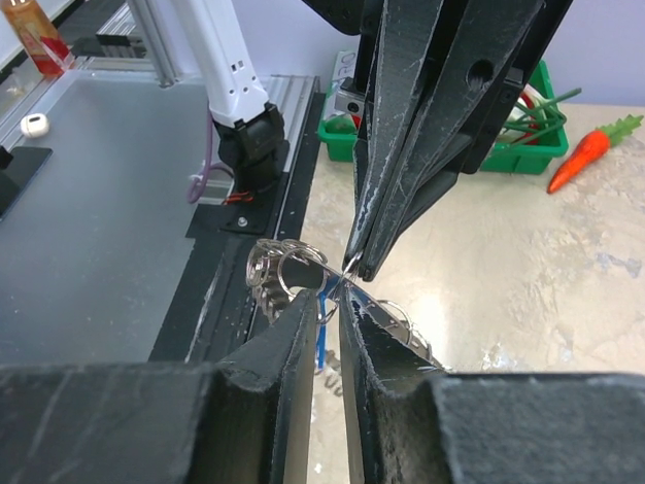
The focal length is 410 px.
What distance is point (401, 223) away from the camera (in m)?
0.155

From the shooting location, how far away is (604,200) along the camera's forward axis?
1.957 ft

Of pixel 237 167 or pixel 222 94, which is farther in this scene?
pixel 237 167

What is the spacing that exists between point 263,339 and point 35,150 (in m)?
0.823

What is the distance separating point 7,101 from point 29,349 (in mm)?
588

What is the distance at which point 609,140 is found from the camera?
62.6 cm

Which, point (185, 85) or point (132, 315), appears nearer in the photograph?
point (132, 315)

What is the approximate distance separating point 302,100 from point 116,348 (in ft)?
1.752

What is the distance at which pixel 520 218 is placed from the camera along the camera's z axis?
587 mm

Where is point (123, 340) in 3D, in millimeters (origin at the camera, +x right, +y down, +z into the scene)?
(-250, 123, 507)

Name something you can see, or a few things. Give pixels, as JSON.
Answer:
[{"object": "key", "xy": [319, 340]}]

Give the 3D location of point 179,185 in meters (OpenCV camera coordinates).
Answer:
(-0.230, -0.090, 0.659)

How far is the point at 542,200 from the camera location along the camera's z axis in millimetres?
604

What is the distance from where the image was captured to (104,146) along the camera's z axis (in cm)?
72.6

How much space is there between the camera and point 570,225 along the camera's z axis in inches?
22.64

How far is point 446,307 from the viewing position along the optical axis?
0.513m

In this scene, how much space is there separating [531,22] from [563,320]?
1.546 feet

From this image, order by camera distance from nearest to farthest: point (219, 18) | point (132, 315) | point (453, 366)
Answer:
point (219, 18) → point (453, 366) → point (132, 315)
